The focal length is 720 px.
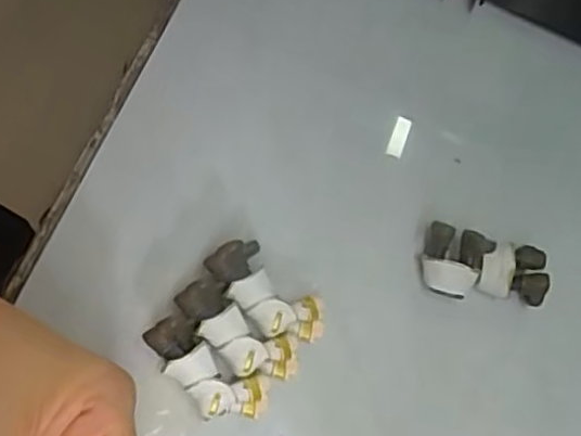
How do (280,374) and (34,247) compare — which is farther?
(34,247)

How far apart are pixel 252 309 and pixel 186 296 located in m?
0.026

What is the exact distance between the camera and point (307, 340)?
0.284m

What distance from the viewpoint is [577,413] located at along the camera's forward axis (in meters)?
0.299

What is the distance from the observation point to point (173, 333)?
260 millimetres

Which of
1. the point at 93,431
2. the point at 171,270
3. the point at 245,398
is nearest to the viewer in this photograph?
the point at 93,431

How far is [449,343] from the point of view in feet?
0.998

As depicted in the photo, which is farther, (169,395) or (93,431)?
(169,395)

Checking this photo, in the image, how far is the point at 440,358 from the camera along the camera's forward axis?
0.302 metres

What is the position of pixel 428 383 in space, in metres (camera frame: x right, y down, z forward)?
(0.056, 0.067, 0.299)

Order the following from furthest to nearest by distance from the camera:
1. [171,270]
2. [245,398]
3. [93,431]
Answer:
[171,270] → [245,398] → [93,431]

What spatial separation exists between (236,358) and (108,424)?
0.204ft

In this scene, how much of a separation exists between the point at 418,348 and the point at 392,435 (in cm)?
3.7

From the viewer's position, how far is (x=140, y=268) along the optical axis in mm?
291

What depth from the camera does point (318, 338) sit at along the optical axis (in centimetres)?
28.6

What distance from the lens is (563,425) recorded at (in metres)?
0.298

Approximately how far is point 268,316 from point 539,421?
120mm

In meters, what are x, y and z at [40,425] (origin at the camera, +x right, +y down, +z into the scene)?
(-0.071, 0.059, 0.202)

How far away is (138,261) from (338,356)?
0.090 meters

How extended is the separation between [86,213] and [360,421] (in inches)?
5.49

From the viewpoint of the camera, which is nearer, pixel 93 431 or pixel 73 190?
pixel 93 431

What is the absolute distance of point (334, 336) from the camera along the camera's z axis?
292 mm

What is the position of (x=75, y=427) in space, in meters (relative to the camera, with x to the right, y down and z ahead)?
(-0.064, 0.062, 0.211)
